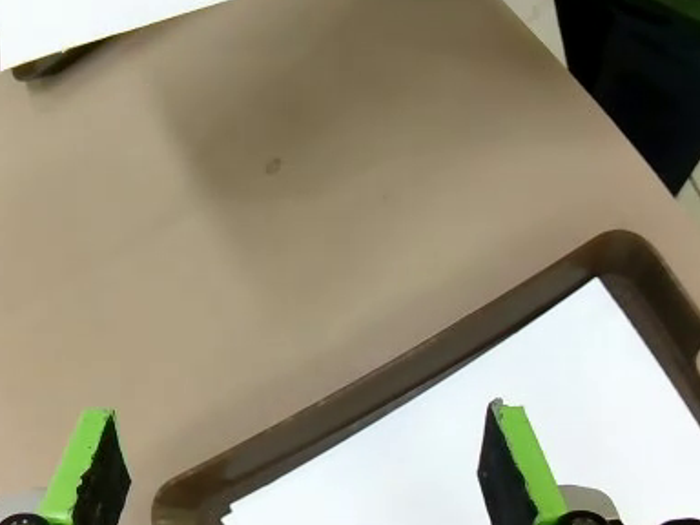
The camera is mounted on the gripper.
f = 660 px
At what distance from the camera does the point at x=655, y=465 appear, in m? approximately 0.378m
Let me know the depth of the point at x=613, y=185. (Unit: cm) approximately 45.0cm
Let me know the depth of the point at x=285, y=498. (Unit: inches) approximately 17.0in
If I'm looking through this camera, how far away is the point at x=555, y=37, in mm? approximately 1473mm
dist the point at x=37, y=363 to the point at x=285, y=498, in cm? approximately 25.6cm
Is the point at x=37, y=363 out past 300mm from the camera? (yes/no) yes
